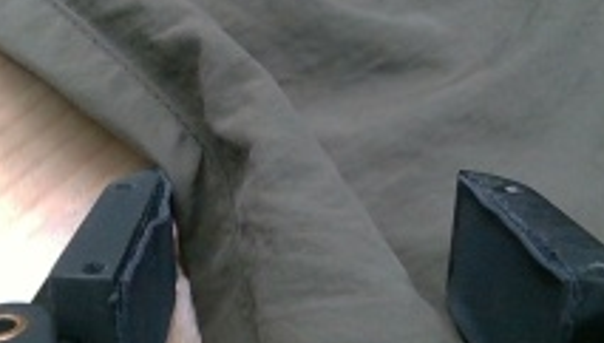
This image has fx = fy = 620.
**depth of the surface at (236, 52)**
I'd estimate 0.108 m.

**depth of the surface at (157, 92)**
I'd estimate 0.103 m.

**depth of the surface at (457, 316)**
I'd estimate 0.095 m.

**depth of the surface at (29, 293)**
I'd estimate 0.108 m.

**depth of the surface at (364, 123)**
I'd estimate 0.121 m.

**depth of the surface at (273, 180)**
I'd estimate 0.096 m.

